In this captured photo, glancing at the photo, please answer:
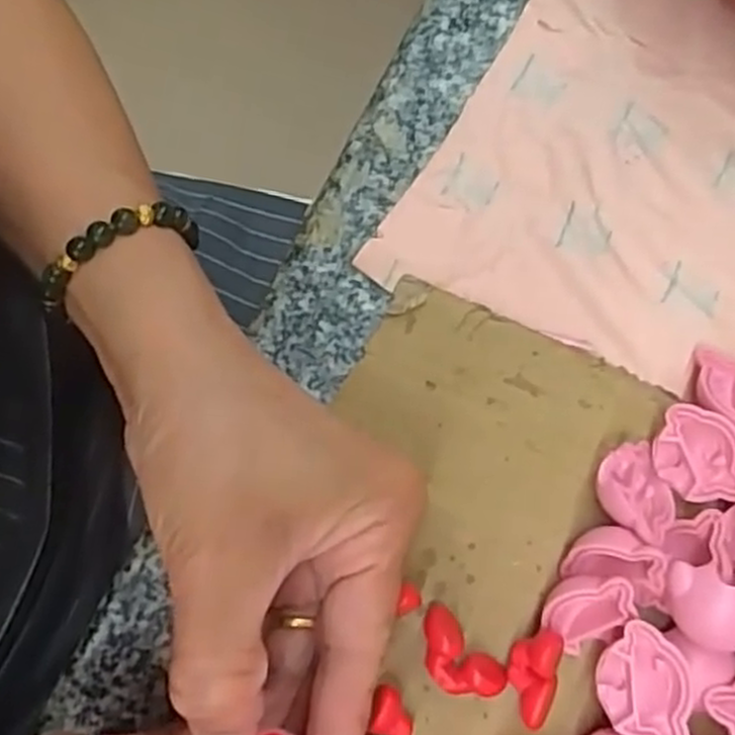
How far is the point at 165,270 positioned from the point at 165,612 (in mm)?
114

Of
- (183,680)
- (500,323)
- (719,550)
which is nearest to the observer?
(183,680)

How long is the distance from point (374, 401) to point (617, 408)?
8.4cm

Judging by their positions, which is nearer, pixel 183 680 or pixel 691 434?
pixel 183 680

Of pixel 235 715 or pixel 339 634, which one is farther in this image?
pixel 339 634

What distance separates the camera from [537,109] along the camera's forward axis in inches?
11.86

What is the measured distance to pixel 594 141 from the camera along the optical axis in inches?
11.76

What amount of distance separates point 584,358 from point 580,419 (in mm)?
22

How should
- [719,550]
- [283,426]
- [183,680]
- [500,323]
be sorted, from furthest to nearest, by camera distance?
[500,323]
[719,550]
[283,426]
[183,680]

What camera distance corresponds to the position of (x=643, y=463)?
0.270 m

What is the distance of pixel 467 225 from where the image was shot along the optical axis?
0.295 meters

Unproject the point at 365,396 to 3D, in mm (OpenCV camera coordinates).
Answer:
(0, 10, 285)

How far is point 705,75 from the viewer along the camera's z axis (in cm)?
30.4

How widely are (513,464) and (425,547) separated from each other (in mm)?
41

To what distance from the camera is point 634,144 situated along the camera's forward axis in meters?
0.300

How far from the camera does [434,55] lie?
0.305 m

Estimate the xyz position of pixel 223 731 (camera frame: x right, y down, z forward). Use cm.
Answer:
(-3.4, 8.8, 20.6)

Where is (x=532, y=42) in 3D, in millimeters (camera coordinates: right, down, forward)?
(65, -128, 306)

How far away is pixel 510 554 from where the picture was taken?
0.275 meters

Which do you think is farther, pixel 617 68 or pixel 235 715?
pixel 617 68

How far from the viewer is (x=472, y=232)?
0.294 metres

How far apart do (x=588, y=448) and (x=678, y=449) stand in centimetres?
3.0

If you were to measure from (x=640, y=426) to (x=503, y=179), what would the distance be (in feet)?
0.335
